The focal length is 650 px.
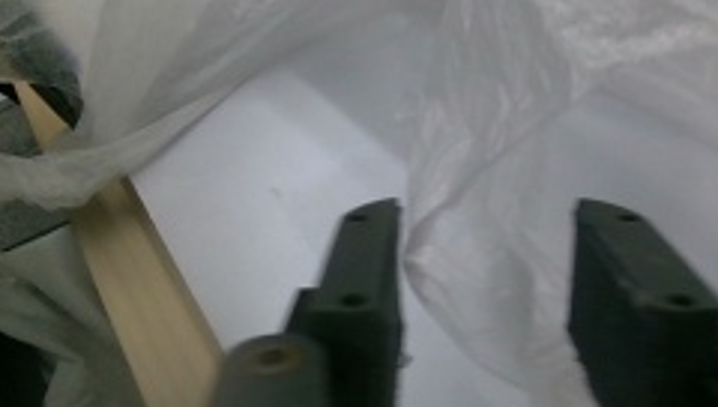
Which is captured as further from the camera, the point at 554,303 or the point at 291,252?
the point at 291,252

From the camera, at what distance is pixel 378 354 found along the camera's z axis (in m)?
0.075

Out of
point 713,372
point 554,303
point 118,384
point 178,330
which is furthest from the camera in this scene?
point 118,384

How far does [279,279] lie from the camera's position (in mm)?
205

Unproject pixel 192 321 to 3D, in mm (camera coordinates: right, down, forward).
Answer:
(-51, 37, 209)

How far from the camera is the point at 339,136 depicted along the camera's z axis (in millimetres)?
231

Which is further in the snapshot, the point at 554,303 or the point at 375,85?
the point at 375,85

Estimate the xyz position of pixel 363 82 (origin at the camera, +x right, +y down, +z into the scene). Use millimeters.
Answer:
(2, -45, 244)

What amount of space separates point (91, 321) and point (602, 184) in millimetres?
254

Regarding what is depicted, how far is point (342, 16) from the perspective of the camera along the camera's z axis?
265mm

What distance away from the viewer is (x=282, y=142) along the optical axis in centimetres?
23.9

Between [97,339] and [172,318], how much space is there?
0.126 meters

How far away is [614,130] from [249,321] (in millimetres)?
125

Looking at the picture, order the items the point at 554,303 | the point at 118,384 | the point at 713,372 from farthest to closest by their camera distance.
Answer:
the point at 118,384 → the point at 554,303 → the point at 713,372

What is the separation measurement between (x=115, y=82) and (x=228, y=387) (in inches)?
7.74

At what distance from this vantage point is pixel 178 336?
0.207 m

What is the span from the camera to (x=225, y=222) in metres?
0.226

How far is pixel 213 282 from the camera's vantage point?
21.2cm

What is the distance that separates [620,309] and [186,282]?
166 millimetres

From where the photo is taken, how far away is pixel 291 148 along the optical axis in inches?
9.28

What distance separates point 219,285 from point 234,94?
8.5 centimetres

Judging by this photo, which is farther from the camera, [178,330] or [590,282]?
[178,330]

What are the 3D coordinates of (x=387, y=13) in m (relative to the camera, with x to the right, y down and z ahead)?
(0.012, -0.077, 0.265)
